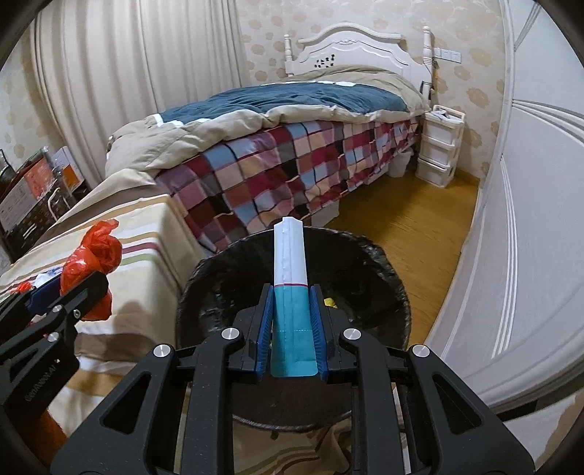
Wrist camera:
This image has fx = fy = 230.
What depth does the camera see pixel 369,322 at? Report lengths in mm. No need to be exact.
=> Pixel 369,322 is at a depth of 292 mm.
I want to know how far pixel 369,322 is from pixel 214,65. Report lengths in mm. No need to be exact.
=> The real-world distance between pixel 369,322 and pixel 214,65 is approximately 2475 mm.
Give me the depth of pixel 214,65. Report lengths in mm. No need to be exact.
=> The range from the camera to pixel 214,65 is 1683 mm.
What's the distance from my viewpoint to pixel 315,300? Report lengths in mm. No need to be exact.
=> The estimated depth of pixel 315,300 from the camera is 104 mm.
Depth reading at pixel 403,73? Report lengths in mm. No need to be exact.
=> The range from the camera to pixel 403,73 is 1312 mm.
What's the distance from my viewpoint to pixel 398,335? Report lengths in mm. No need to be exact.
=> From the viewpoint of this photo, pixel 398,335 is 200 mm away.
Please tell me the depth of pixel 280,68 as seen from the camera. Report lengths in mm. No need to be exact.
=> Pixel 280,68 has a depth from the camera of 2076 mm.
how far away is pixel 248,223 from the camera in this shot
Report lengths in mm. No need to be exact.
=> Pixel 248,223 is at a depth of 640 mm.
